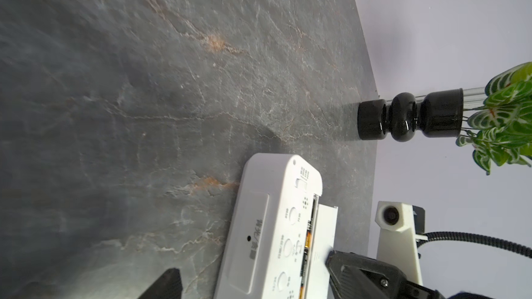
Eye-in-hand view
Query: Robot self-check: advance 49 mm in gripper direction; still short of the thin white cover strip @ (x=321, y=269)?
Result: Yes
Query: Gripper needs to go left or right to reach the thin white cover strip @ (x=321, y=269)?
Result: Right
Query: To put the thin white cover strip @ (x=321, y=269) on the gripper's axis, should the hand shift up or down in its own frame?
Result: Down
